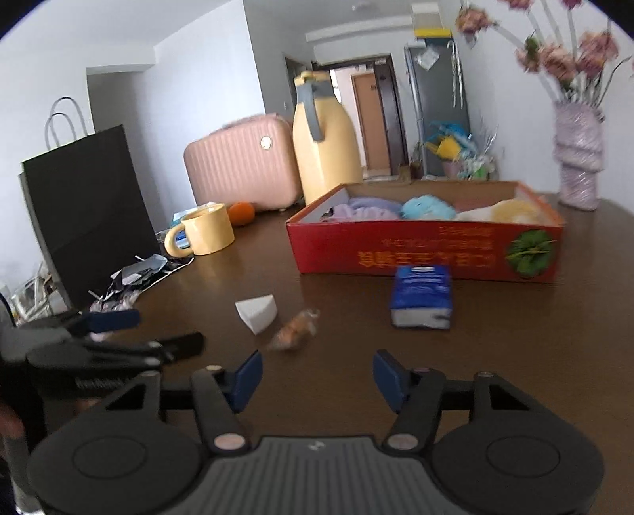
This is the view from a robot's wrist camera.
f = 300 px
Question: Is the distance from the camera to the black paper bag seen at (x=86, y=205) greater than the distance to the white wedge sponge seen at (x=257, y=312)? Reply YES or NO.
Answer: YES.

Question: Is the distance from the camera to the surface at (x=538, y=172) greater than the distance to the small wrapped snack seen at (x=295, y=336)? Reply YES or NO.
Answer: YES.

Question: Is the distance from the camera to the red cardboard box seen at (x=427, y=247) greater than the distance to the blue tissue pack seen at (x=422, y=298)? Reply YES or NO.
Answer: YES.

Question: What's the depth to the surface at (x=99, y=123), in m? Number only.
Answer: 3.002

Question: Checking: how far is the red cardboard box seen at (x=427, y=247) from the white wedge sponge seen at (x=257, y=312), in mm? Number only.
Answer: 191

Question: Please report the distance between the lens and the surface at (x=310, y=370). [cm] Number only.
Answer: 23.5

